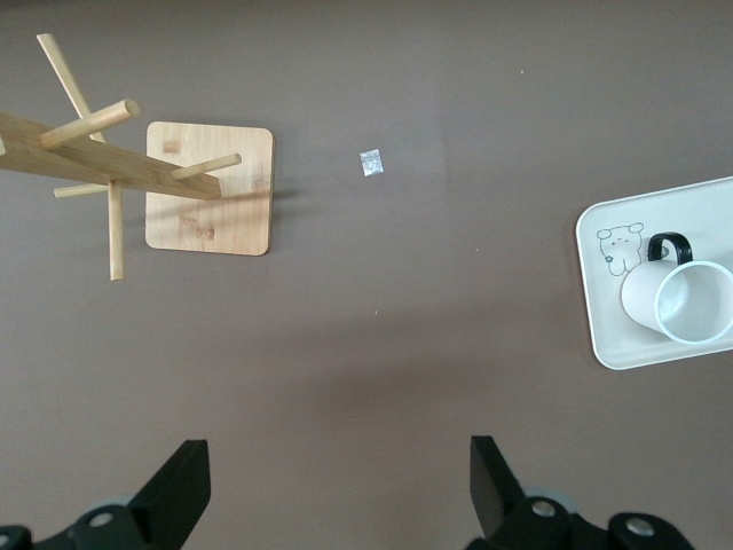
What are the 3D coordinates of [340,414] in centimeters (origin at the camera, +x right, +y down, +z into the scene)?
(-4.0, 18.2, 60.1)

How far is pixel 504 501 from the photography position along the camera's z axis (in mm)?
113

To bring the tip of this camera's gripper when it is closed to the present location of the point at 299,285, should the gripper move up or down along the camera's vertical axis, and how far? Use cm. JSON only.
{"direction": "up", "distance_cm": 5.4}

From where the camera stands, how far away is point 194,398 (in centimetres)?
60.4

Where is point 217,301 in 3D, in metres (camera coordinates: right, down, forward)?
(-0.204, 0.029, 0.589)

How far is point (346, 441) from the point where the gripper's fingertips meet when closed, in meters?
0.469

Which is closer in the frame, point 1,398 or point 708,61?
point 708,61

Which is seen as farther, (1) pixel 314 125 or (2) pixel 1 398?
(2) pixel 1 398

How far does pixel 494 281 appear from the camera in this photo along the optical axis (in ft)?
1.896

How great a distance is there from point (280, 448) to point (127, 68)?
1.762 feet

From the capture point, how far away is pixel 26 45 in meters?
0.561

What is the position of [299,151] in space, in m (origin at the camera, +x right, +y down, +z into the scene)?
(-0.090, -0.163, 0.566)

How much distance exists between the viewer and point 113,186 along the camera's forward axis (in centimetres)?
36.2

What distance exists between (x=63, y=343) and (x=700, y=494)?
893mm

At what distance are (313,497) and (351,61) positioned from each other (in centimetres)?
58.3

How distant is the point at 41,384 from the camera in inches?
23.93

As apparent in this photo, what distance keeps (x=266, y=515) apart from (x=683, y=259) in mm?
636

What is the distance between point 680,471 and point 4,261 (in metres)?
0.958

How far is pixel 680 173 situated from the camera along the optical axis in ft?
1.830

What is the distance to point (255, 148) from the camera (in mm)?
562

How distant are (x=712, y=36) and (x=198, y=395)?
79.8 centimetres

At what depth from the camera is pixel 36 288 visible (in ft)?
1.949

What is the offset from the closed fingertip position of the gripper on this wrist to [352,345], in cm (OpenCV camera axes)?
(-1.3, 2.5, 42.7)

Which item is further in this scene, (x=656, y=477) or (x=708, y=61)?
(x=656, y=477)

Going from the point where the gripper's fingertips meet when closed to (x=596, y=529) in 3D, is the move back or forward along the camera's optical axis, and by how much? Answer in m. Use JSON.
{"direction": "back", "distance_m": 0.060}
